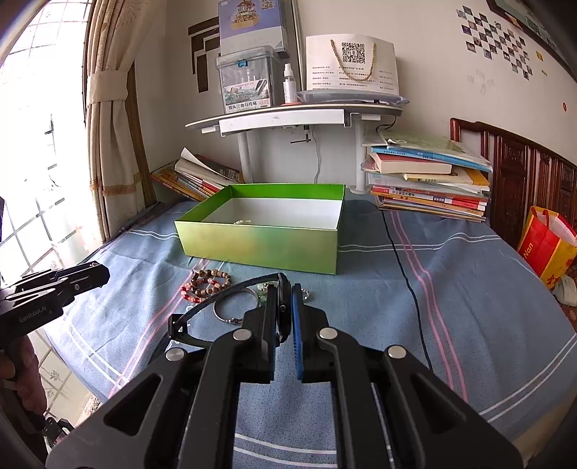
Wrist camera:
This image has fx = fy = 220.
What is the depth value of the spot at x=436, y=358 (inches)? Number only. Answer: 6.5
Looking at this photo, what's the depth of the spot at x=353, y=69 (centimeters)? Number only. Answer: 41.3
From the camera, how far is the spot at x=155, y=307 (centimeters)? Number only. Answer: 26.9
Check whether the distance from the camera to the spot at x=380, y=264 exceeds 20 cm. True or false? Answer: true
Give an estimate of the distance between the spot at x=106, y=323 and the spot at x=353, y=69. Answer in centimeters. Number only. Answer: 71.8
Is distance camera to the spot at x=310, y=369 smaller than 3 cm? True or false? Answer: false
